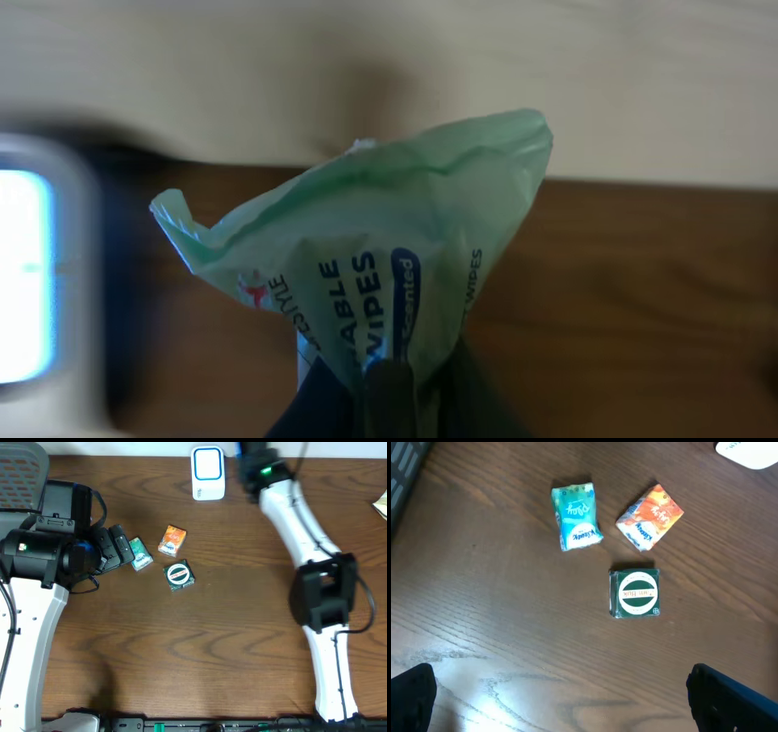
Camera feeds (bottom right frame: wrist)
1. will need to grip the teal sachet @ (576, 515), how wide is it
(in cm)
Something like 4.9 cm.
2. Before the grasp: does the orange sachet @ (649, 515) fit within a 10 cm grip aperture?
Yep.
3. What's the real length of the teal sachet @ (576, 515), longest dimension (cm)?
Around 7.5 cm long.
